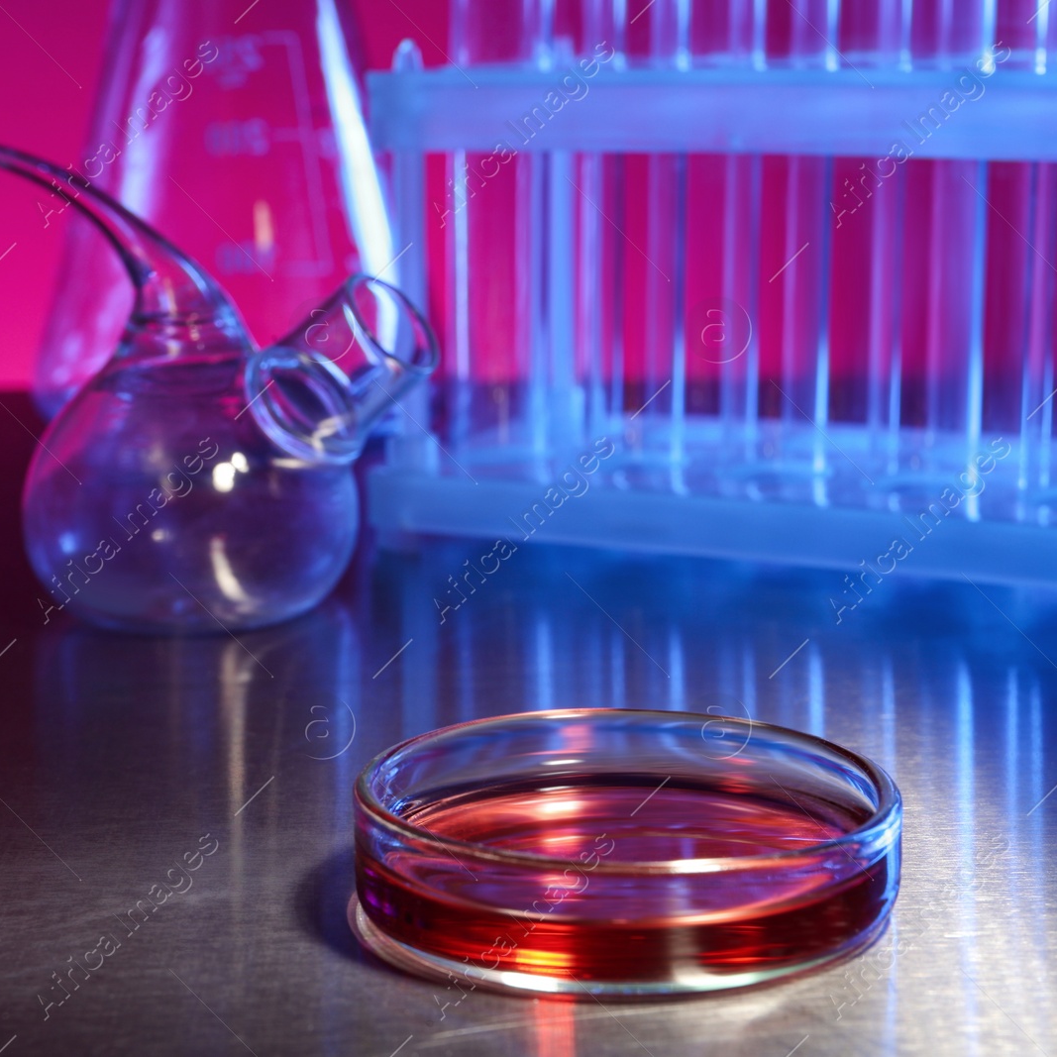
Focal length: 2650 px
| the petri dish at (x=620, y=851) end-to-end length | 87 mm |
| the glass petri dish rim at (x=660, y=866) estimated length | 87 mm |
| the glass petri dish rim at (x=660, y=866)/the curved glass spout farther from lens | The curved glass spout |
